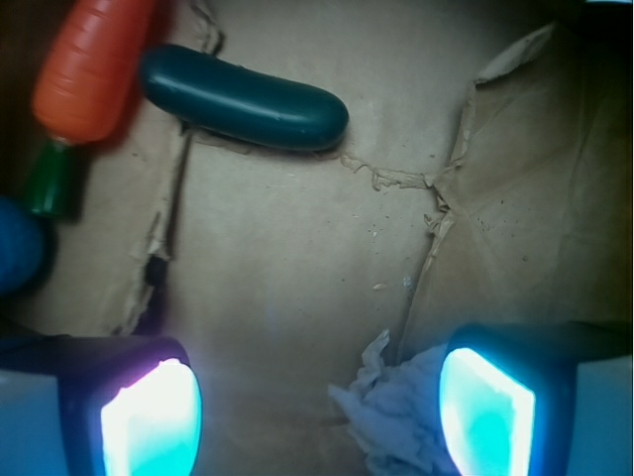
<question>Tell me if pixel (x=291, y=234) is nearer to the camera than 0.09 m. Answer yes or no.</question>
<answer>no</answer>
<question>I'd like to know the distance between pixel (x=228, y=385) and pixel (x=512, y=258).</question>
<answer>0.127 m</answer>
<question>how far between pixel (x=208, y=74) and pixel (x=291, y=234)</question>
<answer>0.064 m</answer>
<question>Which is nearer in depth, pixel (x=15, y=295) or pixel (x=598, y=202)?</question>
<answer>pixel (x=598, y=202)</answer>
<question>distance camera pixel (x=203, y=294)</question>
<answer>0.134 m</answer>
